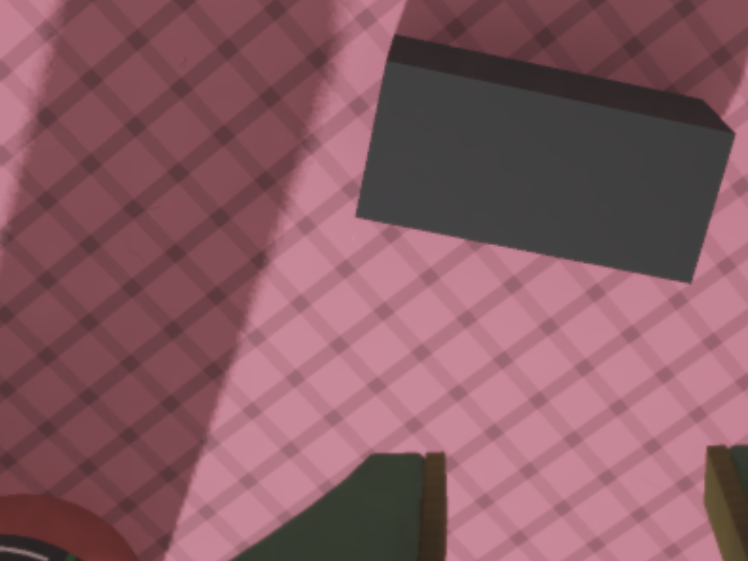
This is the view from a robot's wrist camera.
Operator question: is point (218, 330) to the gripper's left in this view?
yes

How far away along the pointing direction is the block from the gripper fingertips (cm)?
8.8

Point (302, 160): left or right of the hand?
left

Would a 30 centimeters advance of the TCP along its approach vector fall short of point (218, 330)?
no

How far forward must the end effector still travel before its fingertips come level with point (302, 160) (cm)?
11.4

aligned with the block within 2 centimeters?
yes

